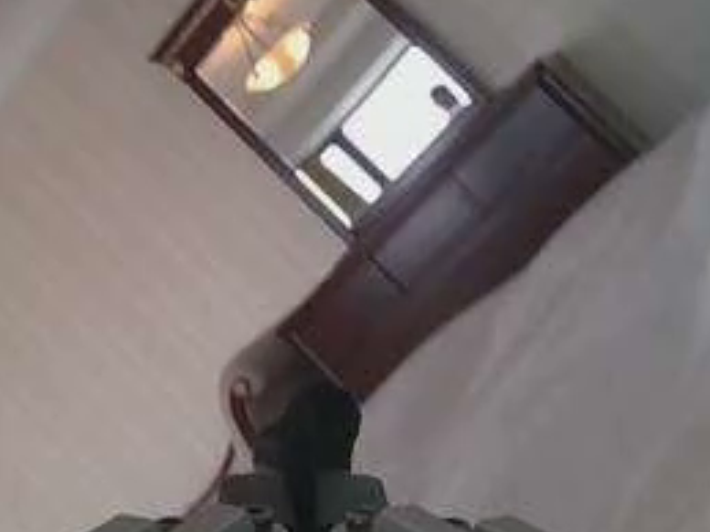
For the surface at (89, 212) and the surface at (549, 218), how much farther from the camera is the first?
2.9 feet.
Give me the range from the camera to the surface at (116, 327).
13.0 feet.
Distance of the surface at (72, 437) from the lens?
13.5 feet.
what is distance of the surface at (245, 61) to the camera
11.8 feet.
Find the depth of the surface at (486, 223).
10.1 feet.
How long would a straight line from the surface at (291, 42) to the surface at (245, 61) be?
0.6 feet.
